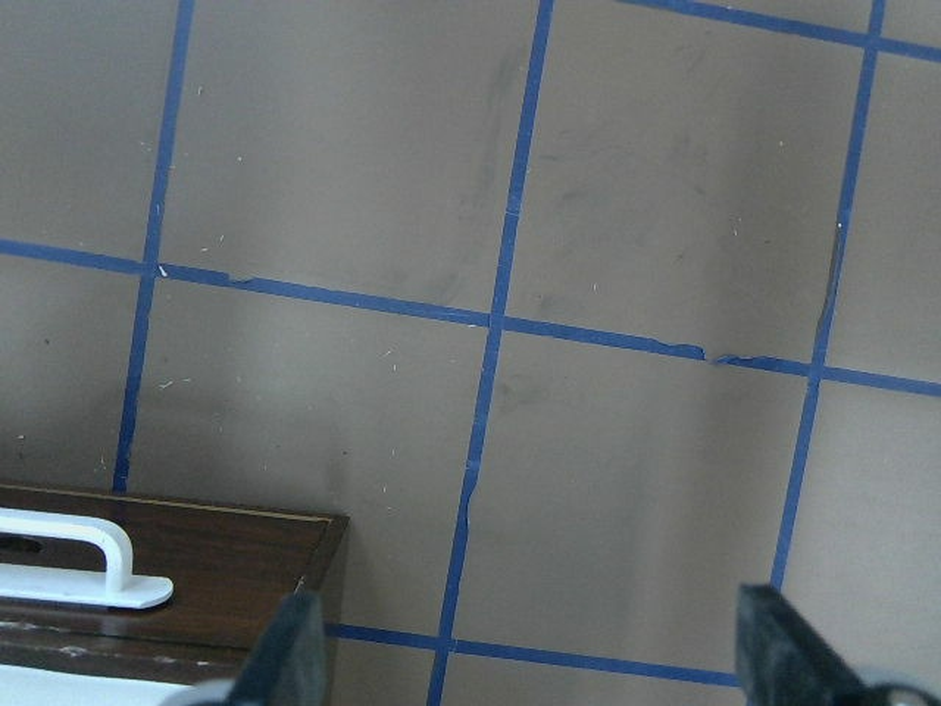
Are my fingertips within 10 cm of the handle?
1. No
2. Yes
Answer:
1
